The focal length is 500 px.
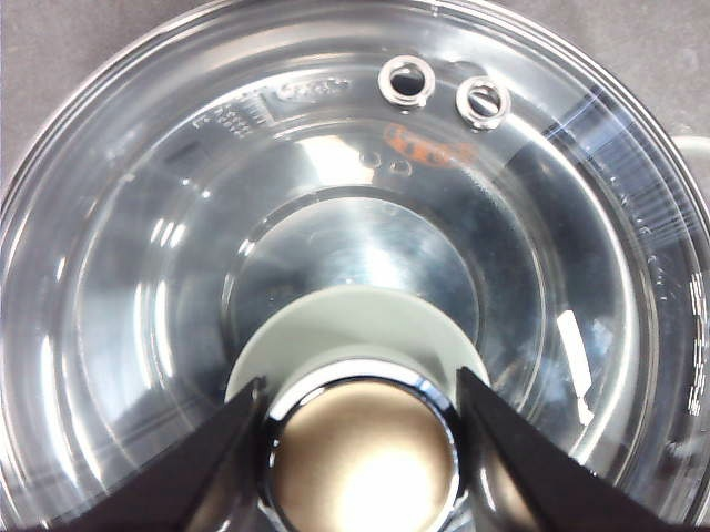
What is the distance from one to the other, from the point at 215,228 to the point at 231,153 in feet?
0.13

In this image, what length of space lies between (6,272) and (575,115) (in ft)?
0.61

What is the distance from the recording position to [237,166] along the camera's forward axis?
199 millimetres

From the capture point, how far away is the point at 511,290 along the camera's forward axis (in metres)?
0.23

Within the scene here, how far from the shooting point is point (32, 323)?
163 mm

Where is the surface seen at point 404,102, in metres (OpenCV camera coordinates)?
(0.012, -0.057, 0.177)

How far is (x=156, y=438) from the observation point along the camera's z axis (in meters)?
0.19

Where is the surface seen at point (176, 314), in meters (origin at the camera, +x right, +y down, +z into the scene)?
(-0.082, 0.021, 0.215)

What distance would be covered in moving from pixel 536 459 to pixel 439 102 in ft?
0.45

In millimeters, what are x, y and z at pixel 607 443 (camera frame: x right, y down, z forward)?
(87, 65, 185)

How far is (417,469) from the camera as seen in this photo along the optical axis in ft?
0.26

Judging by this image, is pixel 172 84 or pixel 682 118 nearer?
pixel 172 84

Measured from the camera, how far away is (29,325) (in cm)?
16.3

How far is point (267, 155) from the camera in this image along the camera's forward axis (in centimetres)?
20.2

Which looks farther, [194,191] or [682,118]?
[682,118]

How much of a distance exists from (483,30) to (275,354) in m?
0.12

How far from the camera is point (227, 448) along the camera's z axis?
0.238 ft

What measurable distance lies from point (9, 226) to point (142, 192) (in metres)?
0.04

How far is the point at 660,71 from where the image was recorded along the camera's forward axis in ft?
0.97

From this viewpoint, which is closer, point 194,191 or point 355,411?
point 355,411

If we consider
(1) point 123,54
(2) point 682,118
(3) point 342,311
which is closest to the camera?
(3) point 342,311

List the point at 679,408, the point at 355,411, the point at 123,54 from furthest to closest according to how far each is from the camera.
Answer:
the point at 679,408, the point at 123,54, the point at 355,411

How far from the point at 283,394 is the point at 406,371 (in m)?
0.02
